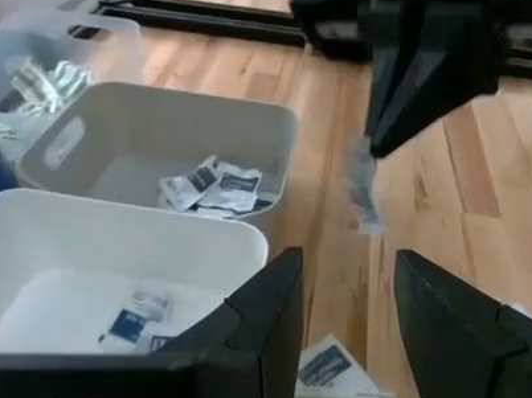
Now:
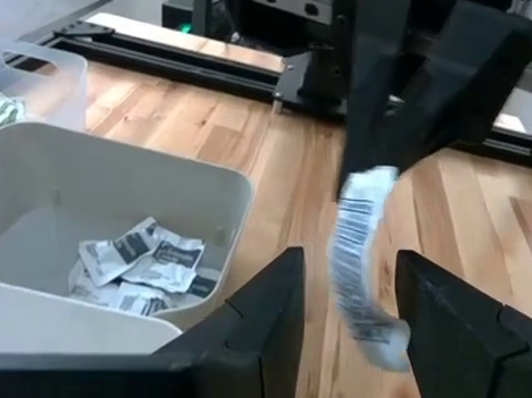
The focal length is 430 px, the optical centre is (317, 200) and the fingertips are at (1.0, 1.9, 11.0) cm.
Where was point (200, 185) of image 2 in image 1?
[253, 122]
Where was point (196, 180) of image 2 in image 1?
[249, 118]
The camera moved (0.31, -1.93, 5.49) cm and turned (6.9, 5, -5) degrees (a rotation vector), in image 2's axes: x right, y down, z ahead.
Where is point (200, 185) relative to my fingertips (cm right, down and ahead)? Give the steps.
Match in image 1: (253, 122)
Lens distortion: small
With the camera's turn undone = (253, 122) rotated by (-6.9, -5, 5) degrees = (220, 167)
Shift in x = 220 - 200 = 20 px
Pixels from centre = 220 - 317 = -97 px
Depth = (focal length * move right - pixels from centre * move ahead) / shift = (430 * 0.31 - (-97) * 5.49) / 20 = (133.3 - (-532.53)) / 20 = 665.83 / 20 = 33.3 cm
Right of the camera = (x - centre x) * depth / focal length = (200 - 317) * 33.3 / 430 = -9.1 cm
Down from the camera = (y - centre y) * depth / focal length = (185 - 200) * 33.3 / 430 = -1.2 cm
From the fingertips = (right, down, depth) - fingertips = (-9.1, -1.2, 33.3) - (1.0, 1.9, 11.0) = (-10.1, -3.1, 22.3) cm
Between the fingers? no
